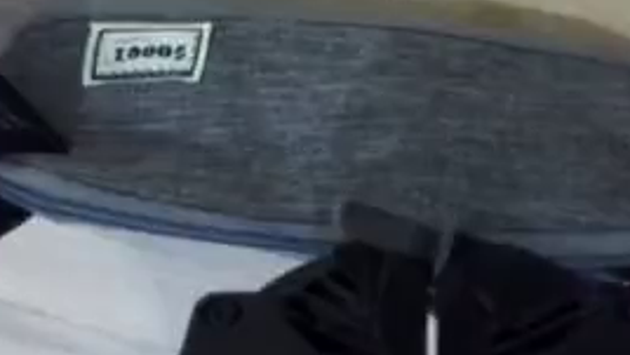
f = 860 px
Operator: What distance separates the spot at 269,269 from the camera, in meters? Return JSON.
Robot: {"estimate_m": 0.342}
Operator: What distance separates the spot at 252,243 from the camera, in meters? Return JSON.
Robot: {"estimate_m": 0.234}
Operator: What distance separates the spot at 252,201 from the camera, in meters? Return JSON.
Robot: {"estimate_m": 0.234}
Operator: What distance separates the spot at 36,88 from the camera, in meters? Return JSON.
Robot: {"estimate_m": 0.260}
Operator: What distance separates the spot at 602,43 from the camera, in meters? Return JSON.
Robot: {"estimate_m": 0.273}
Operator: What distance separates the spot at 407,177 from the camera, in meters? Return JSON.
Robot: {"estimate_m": 0.226}
